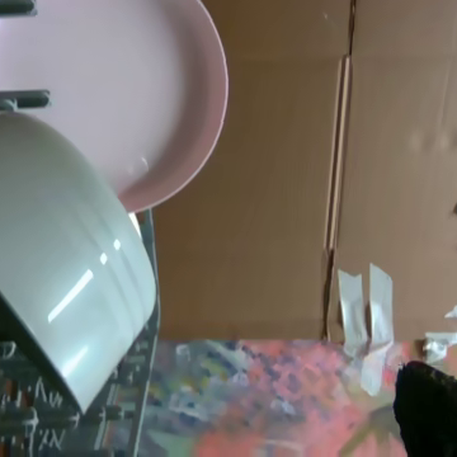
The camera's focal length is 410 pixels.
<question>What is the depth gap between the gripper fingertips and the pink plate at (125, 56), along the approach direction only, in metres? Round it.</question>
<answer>approximately 0.26 metres</answer>
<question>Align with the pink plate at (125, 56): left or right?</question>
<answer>left</answer>
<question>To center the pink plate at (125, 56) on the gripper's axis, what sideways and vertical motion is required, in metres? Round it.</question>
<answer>left 0.06 metres / up 0.05 metres</answer>
